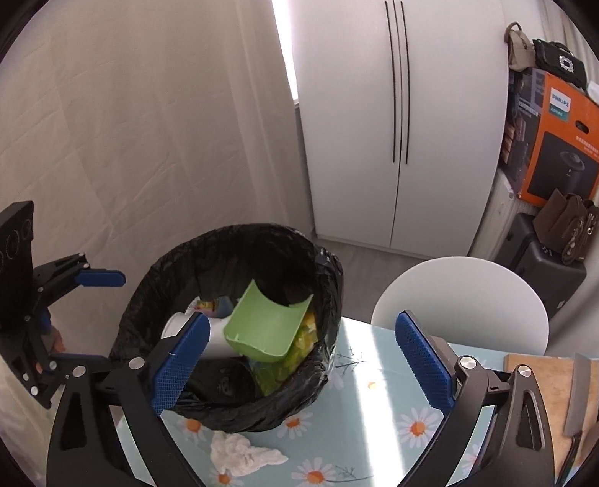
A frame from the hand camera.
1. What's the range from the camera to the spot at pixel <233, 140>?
72.0cm.
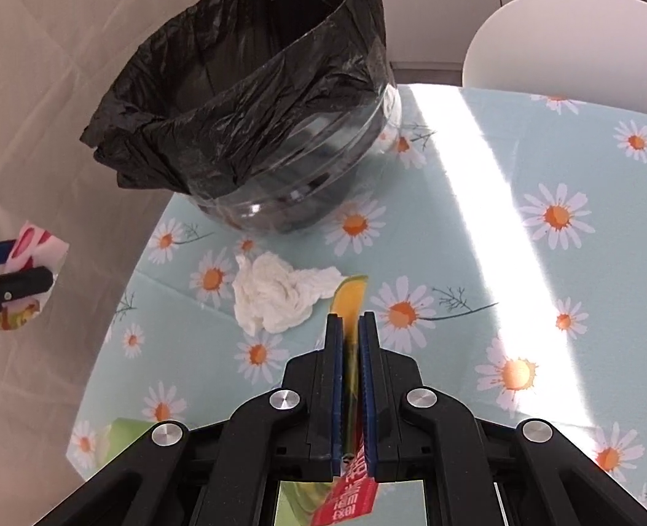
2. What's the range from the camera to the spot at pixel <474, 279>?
28.5cm.
